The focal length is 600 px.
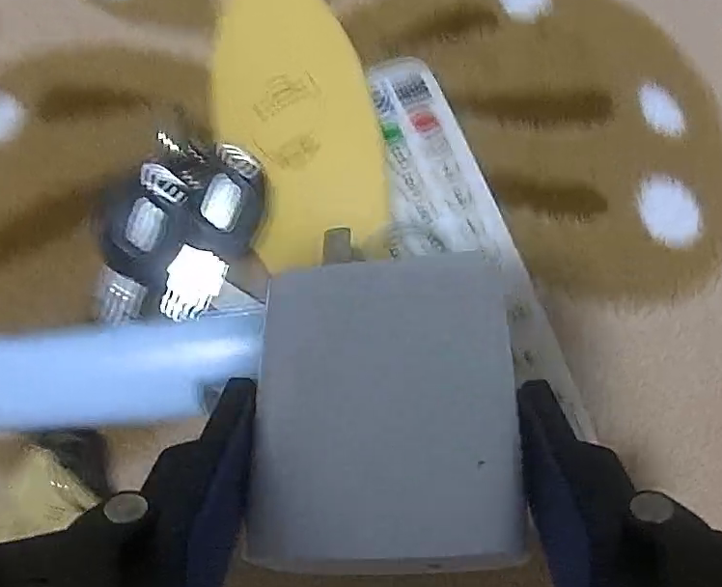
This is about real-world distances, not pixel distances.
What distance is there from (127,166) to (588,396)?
16.7 centimetres

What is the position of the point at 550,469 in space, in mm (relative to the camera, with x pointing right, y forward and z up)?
(30, 91, -29)

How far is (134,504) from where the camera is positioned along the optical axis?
0.262ft

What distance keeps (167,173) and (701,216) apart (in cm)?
18.2

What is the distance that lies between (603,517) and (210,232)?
13.4 cm

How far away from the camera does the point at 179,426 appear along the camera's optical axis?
0.538ft

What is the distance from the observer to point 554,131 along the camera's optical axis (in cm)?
19.9

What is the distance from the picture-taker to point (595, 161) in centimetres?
19.5

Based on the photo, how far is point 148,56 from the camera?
20.6 cm

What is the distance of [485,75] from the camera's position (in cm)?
20.5

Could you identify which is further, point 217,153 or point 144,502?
point 217,153

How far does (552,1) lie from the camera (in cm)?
21.9

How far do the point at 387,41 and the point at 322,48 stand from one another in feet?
0.13

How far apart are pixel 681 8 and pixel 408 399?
0.796 feet

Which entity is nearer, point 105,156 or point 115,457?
point 115,457

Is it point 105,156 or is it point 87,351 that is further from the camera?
point 105,156

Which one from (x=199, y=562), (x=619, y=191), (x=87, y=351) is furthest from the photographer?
(x=619, y=191)

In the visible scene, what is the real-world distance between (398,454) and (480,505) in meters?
0.02

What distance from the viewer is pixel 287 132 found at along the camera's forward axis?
18.0cm

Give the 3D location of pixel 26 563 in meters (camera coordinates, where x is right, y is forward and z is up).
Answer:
(-0.048, 0.070, -0.040)

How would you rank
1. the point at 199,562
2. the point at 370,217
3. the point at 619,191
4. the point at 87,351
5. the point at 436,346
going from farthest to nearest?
the point at 619,191 > the point at 370,217 > the point at 87,351 > the point at 436,346 > the point at 199,562

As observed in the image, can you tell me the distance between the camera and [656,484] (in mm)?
158

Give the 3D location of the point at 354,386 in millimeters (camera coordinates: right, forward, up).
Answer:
(-1, 111, -18)
